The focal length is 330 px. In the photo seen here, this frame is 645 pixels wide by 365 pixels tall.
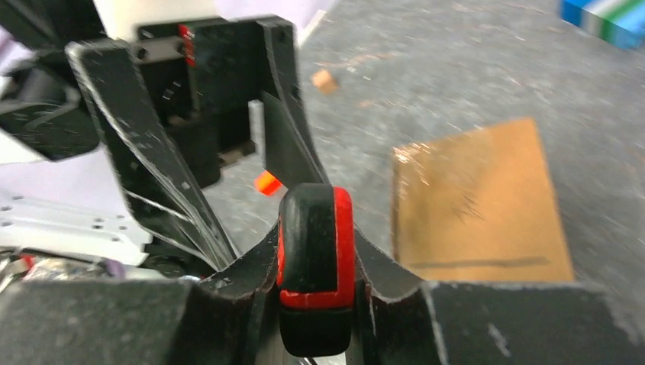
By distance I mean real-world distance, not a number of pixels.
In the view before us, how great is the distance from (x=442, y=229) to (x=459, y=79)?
1.044 feet

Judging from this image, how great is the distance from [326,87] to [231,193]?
276 mm

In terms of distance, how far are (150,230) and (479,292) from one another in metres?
0.191

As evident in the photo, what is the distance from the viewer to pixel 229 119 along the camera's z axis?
0.221 metres

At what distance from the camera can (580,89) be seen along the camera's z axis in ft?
1.270

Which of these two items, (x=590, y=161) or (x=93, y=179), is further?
(x=93, y=179)

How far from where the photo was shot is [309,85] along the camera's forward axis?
0.664 meters

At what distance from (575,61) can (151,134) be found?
0.480 meters

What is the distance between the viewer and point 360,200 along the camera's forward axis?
0.487 m

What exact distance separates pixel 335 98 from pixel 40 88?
44.8cm

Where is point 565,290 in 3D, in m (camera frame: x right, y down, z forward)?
(0.026, 0.011, 0.034)

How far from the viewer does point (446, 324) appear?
0.105ft

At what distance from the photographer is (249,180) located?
0.640 meters

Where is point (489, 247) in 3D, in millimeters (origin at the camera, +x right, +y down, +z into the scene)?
(114, 44, 226)

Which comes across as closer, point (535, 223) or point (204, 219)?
point (204, 219)

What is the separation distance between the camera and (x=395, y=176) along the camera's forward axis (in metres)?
0.291

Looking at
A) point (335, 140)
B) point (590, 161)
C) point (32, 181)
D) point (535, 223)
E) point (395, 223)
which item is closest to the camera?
point (535, 223)

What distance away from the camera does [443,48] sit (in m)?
0.521

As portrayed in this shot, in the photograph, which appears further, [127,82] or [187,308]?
[127,82]

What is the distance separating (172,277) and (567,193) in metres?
0.526

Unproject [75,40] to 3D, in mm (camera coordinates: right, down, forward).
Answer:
(-149, -85, 195)

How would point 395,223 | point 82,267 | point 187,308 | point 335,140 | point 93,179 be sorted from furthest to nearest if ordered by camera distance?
point 82,267 > point 93,179 > point 335,140 > point 395,223 > point 187,308

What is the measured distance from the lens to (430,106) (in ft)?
1.605
